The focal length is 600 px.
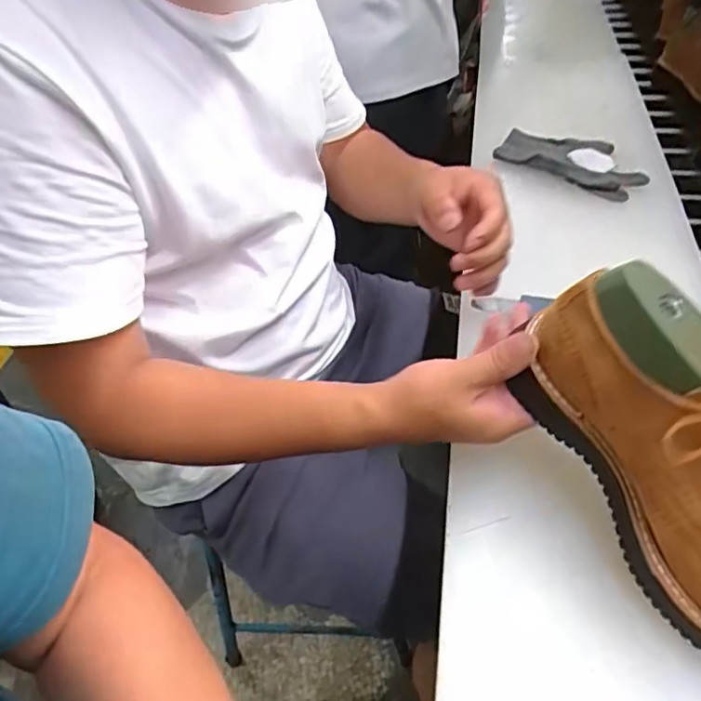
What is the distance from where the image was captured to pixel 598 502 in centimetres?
41.1

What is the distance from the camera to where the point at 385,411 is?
0.435m

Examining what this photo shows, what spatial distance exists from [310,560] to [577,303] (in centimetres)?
35.0

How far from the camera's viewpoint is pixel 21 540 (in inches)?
11.11

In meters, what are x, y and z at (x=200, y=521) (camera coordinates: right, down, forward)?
(-0.157, 0.178, 0.632)

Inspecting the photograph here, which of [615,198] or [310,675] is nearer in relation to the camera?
[615,198]

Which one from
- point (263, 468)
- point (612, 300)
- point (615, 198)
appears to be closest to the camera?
point (612, 300)

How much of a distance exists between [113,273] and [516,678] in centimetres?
38.5

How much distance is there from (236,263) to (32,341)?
8.11 inches

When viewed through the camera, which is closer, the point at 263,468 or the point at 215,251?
the point at 215,251

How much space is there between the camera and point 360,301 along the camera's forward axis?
0.794m

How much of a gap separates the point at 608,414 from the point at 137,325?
0.342 meters

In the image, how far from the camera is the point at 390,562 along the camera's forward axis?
581 mm

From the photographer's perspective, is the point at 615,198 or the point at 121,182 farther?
the point at 615,198

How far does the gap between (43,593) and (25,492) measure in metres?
0.049

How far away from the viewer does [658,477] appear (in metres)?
0.354

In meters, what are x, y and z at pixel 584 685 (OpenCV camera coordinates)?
(0.146, 0.209, 0.377)

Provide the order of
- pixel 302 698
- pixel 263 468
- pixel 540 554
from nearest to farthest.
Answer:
pixel 540 554, pixel 263 468, pixel 302 698

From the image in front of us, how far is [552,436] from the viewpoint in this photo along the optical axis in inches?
16.74

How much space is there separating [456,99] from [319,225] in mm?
1958

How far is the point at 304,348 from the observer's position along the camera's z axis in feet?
2.089

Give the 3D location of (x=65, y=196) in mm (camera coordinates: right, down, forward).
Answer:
(-193, -104, 408)

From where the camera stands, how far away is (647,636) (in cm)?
37.7
